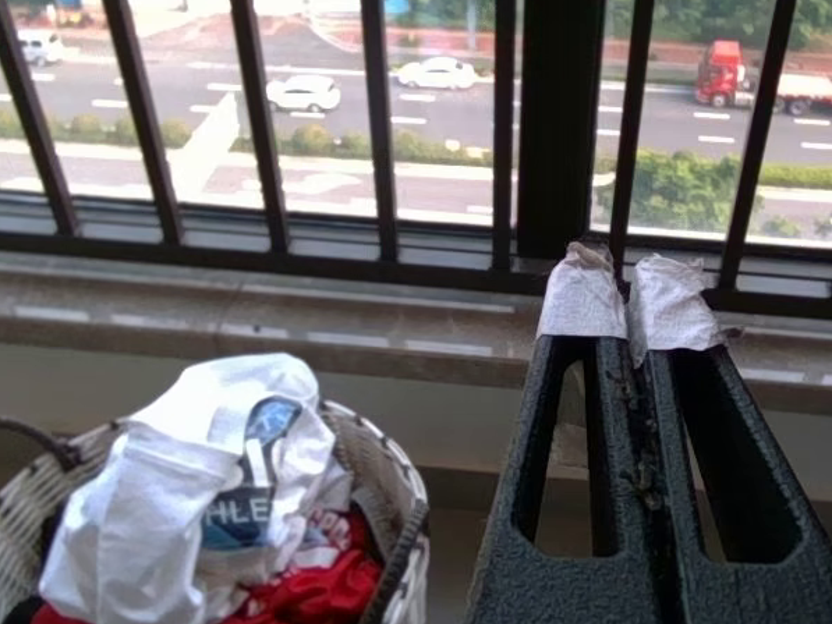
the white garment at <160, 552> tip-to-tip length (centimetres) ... 23.6
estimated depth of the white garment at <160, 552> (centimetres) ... 58.6
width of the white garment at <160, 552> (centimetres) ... 14.8
